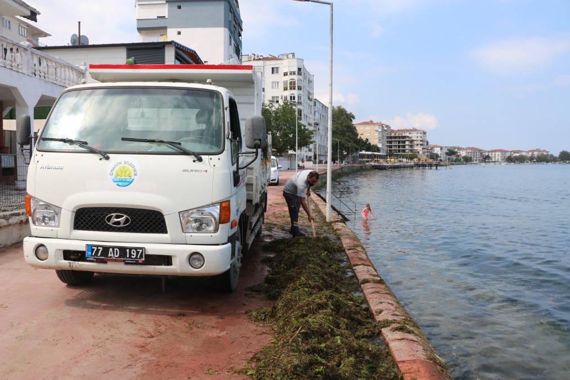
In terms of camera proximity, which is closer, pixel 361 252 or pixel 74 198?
pixel 74 198

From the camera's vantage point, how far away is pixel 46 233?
462 centimetres

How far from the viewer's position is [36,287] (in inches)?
226

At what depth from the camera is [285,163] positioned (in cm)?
6291

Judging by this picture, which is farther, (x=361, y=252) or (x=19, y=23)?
(x=19, y=23)

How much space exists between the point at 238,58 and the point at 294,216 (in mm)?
44477

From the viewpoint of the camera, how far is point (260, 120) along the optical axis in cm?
516

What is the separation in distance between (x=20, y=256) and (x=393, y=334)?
20.1 ft

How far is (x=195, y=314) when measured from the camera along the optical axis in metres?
4.94

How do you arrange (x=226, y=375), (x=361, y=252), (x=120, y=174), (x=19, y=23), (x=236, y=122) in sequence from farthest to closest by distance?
(x=19, y=23) > (x=361, y=252) > (x=236, y=122) > (x=120, y=174) > (x=226, y=375)

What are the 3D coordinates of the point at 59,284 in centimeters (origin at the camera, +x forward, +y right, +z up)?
(586, -292, -123)

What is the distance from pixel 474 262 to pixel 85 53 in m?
20.0

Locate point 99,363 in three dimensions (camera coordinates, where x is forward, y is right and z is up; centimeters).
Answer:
(369, -151, -142)

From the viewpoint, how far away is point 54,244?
456cm

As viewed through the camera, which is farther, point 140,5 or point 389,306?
point 140,5

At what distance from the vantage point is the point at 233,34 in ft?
156

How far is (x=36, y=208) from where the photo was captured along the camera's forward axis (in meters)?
4.69

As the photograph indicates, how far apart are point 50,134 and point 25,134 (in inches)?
21.2

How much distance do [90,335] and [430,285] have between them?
5.78 m

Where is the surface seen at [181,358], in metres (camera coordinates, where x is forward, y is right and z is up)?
(3.86, -0.88, -1.43)

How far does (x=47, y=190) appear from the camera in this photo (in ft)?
15.2

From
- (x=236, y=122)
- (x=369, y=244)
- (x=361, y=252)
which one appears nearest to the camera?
(x=236, y=122)

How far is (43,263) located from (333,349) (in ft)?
9.94
